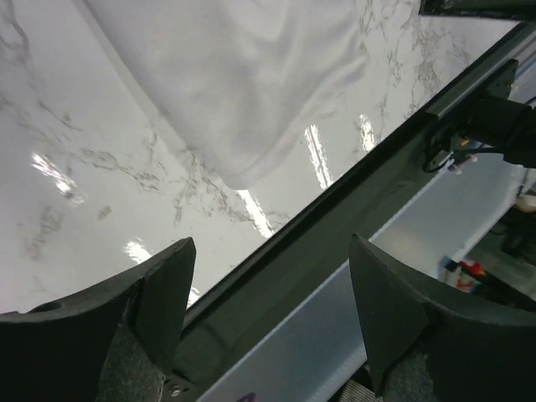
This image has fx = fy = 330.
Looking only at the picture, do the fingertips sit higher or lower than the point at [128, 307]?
higher
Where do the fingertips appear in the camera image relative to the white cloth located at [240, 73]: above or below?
below
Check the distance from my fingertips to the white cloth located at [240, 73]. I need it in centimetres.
13
